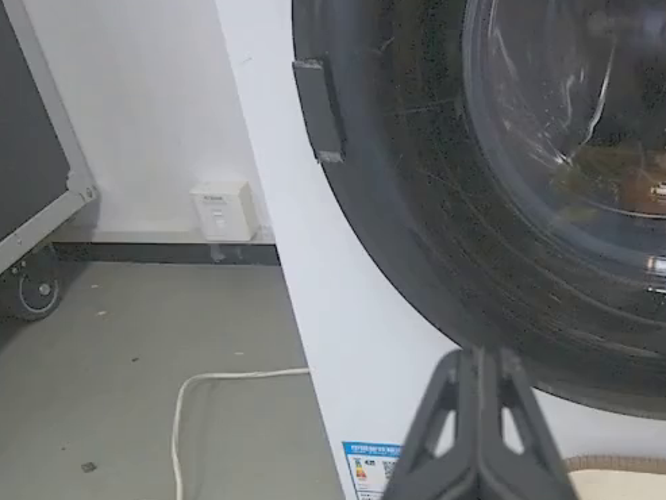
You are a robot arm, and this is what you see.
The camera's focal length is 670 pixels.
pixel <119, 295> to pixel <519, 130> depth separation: 85 cm.
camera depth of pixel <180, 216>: 131 cm.
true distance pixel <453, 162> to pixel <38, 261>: 99 cm.
